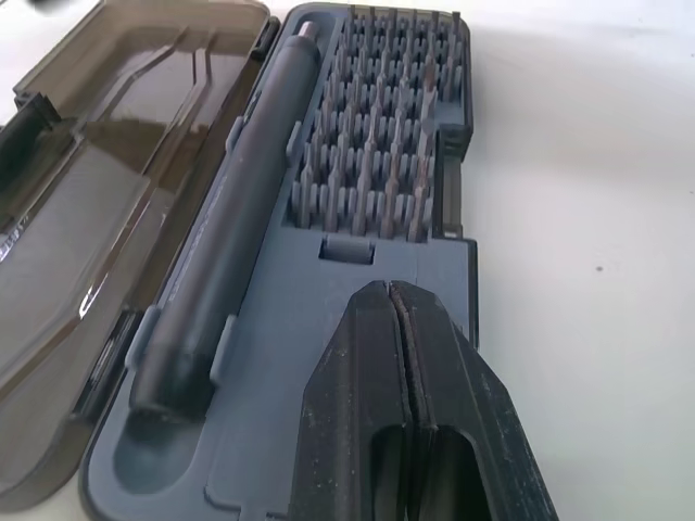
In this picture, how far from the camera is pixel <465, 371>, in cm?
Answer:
6.4 cm
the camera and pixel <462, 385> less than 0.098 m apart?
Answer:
Yes
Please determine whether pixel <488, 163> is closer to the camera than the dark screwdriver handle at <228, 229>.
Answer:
No
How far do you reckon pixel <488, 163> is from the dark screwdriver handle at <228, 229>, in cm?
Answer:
11.3 cm
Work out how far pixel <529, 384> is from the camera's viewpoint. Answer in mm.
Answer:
121 mm
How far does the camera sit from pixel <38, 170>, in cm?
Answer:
15.2 cm
